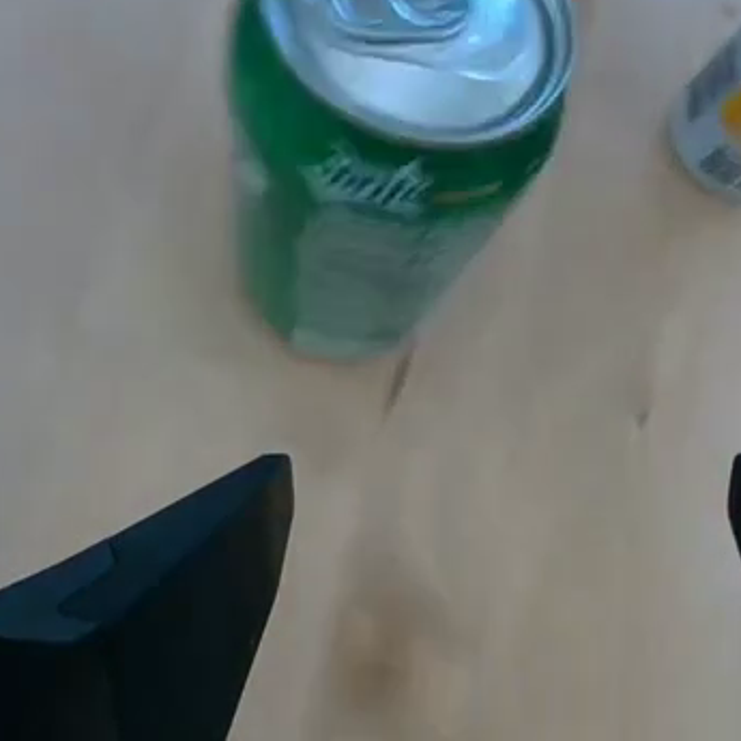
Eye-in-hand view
(1) left or right to line up w/ the can at <402, 63>?
Solution: Left
(2) Given the gripper's current pointing direction, how far ahead of the fingertips is the can at <402, 63>? Give it in cm. Round it.
Solution: 3 centimetres
(3) Up or down, and how much, to bring the fingers in line with the can at <402, 63> in the wrist camera picture? Give it in cm. Round it.
Solution: Up by 6 centimetres
